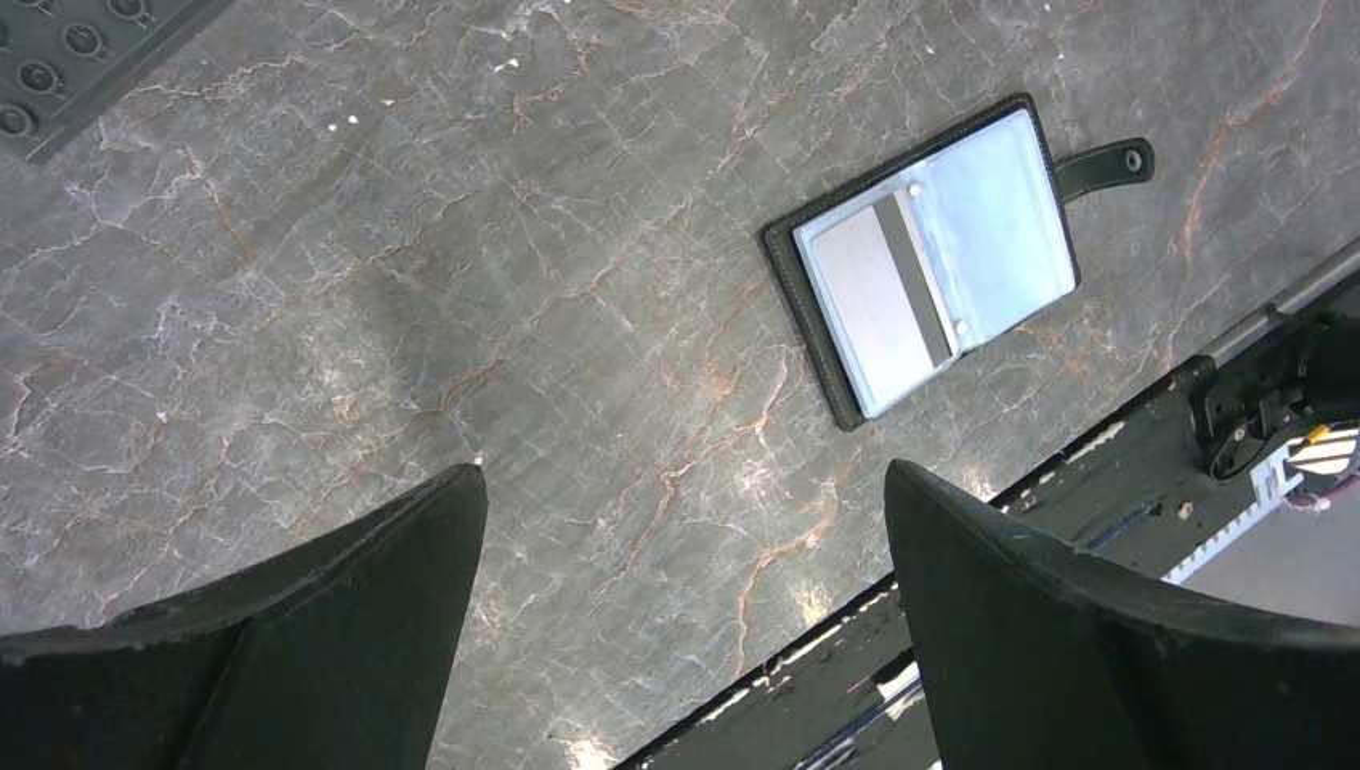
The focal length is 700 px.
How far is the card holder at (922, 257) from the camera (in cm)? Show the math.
Physical size ≈ 18.0 cm
Edge pixels: (800, 333), (1149, 145)
Size in pixels = sqrt((1149 - 800)^2 + (333 - 145)^2) = 396 px
Distance from the camera = focal length * physical size / size in pixels = 700 * 18.0 / 396 = 31.8 cm
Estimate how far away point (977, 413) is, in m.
0.360
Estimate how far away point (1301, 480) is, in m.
0.468
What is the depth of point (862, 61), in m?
0.304
